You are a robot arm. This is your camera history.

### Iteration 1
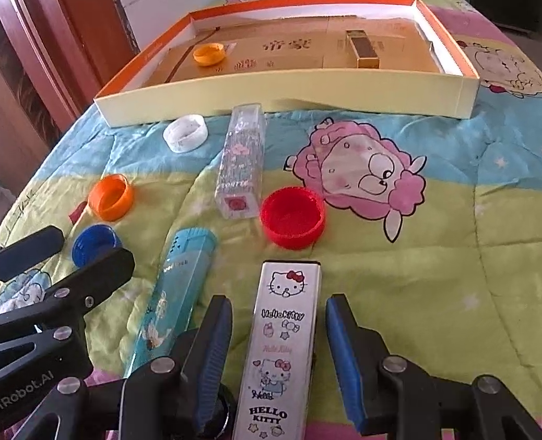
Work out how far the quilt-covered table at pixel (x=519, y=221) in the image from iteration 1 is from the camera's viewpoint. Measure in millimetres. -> 132
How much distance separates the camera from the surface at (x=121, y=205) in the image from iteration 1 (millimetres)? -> 180

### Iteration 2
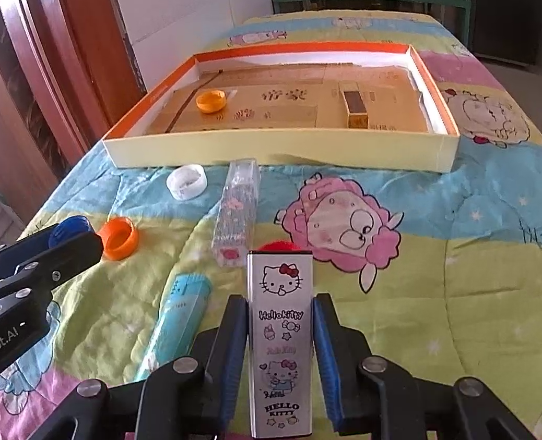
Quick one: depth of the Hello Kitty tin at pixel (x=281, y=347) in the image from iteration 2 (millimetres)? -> 112
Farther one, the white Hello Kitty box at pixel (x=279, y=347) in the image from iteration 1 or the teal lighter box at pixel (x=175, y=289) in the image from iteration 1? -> teal lighter box
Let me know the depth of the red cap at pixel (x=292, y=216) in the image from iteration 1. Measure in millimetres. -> 156
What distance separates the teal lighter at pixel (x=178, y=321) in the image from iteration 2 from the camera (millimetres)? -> 155
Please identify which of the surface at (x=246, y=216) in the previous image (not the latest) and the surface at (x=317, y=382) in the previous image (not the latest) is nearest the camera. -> surface at (x=317, y=382) in the previous image (not the latest)
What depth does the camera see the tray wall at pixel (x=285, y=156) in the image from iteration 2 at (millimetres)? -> 237
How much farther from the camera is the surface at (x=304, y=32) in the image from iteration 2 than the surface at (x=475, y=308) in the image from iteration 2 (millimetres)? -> 399
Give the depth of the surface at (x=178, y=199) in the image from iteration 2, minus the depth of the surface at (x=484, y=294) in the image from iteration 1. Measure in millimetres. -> 121
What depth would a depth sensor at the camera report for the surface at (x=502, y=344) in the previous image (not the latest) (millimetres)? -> 100
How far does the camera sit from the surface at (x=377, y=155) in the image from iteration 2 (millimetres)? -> 217
